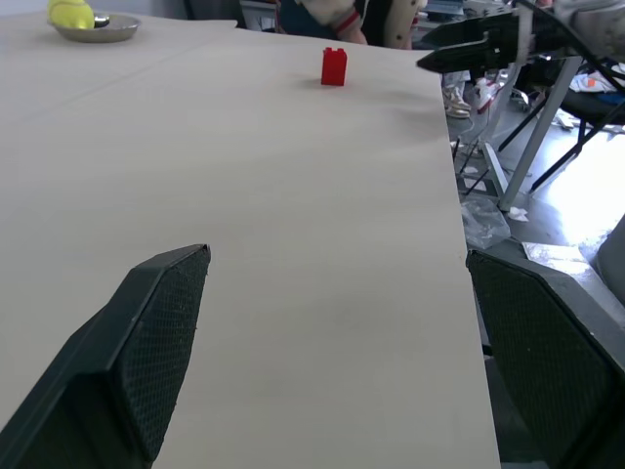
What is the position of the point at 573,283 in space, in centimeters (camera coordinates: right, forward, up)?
(5.1, 7.4, -0.9)

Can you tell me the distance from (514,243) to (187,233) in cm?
128.6

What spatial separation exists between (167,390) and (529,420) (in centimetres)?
7.0

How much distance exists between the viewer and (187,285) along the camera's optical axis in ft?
0.28

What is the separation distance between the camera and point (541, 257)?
4.014 feet

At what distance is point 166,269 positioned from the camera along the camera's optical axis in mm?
76

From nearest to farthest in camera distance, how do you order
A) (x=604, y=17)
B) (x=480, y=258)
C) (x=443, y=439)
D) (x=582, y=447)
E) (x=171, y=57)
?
(x=582, y=447), (x=480, y=258), (x=443, y=439), (x=604, y=17), (x=171, y=57)

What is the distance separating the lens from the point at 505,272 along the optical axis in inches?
3.31

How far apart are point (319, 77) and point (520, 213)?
3.960 ft

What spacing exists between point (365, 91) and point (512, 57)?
15.8 cm

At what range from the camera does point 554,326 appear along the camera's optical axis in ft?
0.22

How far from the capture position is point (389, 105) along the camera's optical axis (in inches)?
16.77

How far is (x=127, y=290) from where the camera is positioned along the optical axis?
7.0 centimetres

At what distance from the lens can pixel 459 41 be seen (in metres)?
0.43

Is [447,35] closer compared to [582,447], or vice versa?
[582,447]

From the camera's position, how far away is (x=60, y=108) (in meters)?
0.38

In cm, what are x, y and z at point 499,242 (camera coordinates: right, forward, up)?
(61.9, 126.9, -2.2)

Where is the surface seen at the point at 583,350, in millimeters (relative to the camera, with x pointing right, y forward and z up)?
(44, 62, -19)

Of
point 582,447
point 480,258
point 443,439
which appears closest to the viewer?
point 582,447

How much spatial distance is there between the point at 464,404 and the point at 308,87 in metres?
0.40

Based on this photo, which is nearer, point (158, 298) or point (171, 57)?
point (158, 298)

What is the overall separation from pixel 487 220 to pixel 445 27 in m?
1.06

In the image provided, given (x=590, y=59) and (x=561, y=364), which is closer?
(x=561, y=364)
